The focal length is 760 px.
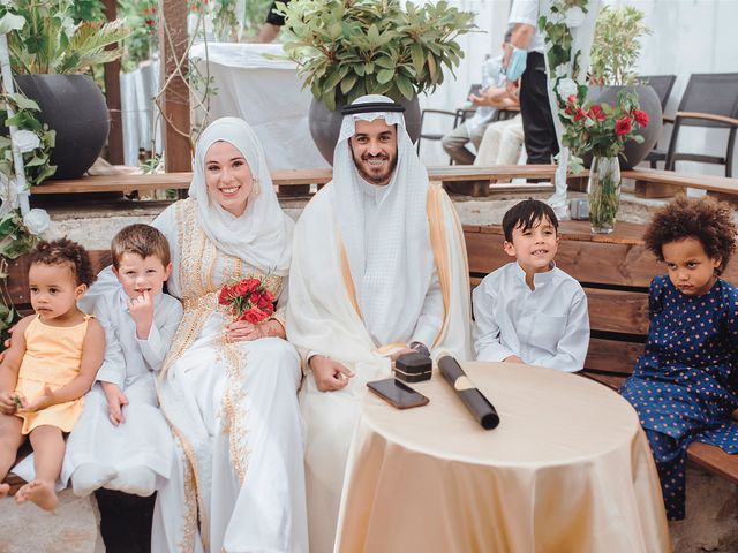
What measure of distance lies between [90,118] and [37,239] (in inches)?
25.9

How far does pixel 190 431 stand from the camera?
282cm

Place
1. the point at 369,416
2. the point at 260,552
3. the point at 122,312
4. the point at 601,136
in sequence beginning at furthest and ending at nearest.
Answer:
the point at 601,136 → the point at 122,312 → the point at 260,552 → the point at 369,416

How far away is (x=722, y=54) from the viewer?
6.38m

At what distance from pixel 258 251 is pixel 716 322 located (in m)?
1.85

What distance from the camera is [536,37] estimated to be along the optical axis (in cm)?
554

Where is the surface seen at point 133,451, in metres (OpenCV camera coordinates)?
(-0.83, 0.61, 2.65)

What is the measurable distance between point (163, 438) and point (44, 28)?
1992 mm

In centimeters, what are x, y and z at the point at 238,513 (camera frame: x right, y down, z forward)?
(-45, 82, 260)

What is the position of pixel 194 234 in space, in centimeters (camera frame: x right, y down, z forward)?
(-76, -18, 328)

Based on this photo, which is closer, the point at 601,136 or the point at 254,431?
the point at 254,431

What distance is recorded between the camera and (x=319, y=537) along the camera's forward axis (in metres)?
2.86

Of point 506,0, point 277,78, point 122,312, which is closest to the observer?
point 122,312

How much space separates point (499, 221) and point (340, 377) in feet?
6.26

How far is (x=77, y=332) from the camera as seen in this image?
113 inches

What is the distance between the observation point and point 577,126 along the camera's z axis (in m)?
3.93

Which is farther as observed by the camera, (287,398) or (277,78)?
(277,78)

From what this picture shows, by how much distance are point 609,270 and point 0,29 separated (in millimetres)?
2879

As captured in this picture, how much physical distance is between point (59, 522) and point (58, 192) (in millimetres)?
1724

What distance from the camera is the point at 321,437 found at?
2869mm

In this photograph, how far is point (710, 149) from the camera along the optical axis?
6617mm

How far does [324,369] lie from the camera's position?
2.98 m

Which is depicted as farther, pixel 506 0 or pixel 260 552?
pixel 506 0
